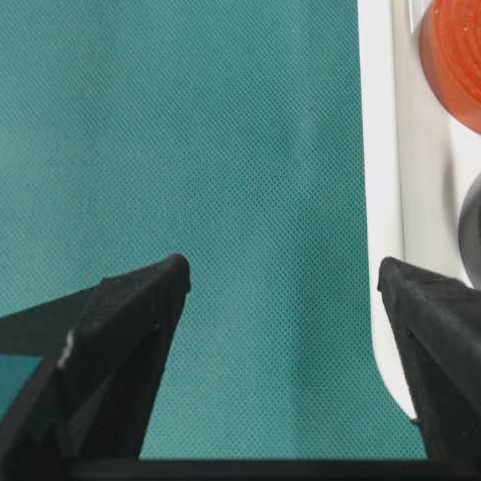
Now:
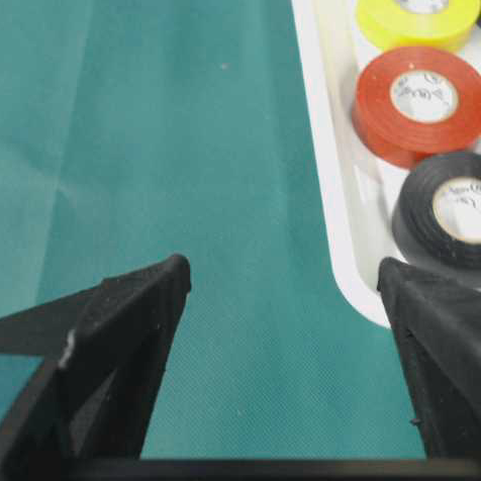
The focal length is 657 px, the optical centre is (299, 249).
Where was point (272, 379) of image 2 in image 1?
[267, 453]
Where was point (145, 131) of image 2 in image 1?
[110, 44]
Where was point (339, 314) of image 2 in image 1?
[368, 363]
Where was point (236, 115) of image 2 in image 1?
[249, 27]
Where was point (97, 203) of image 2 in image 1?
[34, 161]
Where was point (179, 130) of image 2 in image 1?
[161, 47]
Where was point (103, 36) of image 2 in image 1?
out of view
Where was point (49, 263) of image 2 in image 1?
out of view
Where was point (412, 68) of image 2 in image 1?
out of view
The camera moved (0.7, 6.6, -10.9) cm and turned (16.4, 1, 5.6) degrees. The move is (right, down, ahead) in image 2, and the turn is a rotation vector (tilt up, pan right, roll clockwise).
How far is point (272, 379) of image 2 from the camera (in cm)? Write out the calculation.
Match in image 1: (267, 453)
Lens distortion: small
Without the rotation = (267, 453) rotated by (-16.4, -1, -5.6) degrees = (283, 690)
Disparity in y = 690 - 379 = 311 px
Pixels from centre = 690 - 249 = 441 px
Depth = (focal length * move down - pixels from centre * move ahead) / disparity = (657 * 6.6 - 441 * (-10.9)) / 311 = (4336.2 - (-4806.9)) / 311 = 9143.1 / 311 = 29.4 cm
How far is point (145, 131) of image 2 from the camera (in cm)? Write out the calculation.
Match in image 1: (110, 44)
Lens distortion: small
Without the rotation = (110, 44) rotated by (-16.4, -1, -5.6) degrees = (96, 256)
Disparity in y = 256 - 131 = 125 px
Pixels from centre = 256 - 249 = 7 px
Depth = (focal length * move down - pixels from centre * move ahead) / disparity = (657 * 6.6 - 7 * (-10.9)) / 125 = (4336.2 - (-76.3)) / 125 = 4412.5 / 125 = 35.3 cm
